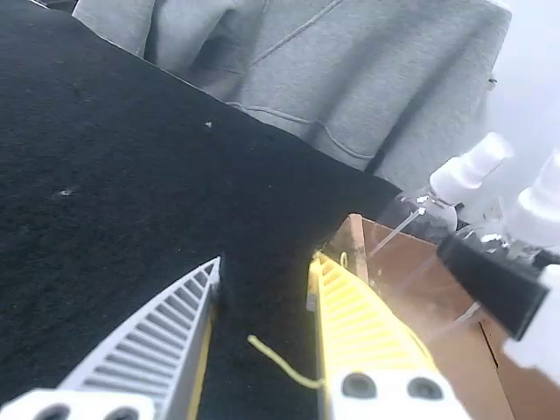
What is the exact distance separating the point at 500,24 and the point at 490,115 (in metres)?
1.093

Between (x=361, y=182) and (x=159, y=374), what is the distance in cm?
36.5

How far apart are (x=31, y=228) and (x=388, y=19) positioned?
14.55 inches

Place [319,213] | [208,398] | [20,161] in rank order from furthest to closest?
1. [319,213]
2. [20,161]
3. [208,398]

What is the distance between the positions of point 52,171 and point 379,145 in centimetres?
33.5

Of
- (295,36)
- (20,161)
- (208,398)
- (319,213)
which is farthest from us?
(295,36)

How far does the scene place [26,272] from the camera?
0.679ft

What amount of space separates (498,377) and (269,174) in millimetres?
239

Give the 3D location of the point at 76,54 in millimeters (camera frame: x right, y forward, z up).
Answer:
(-186, 383, 145)

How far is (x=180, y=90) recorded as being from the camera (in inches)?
16.22

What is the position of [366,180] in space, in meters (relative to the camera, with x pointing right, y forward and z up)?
(0.102, 0.428, 0.027)

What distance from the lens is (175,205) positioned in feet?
0.937

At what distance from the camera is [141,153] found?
1.027 ft

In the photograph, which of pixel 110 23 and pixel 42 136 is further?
pixel 110 23

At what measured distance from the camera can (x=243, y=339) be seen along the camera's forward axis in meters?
0.227

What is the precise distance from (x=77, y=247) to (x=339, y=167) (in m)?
0.276

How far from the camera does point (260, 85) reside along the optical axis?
1.545 feet

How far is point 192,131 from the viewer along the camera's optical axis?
1.194 ft

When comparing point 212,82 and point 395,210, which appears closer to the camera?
point 395,210

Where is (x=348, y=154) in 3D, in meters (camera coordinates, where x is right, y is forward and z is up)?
(0.092, 0.471, 0.061)

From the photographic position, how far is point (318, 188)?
37.8 cm

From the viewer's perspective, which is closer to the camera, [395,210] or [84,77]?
[395,210]

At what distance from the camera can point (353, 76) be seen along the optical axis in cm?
43.4
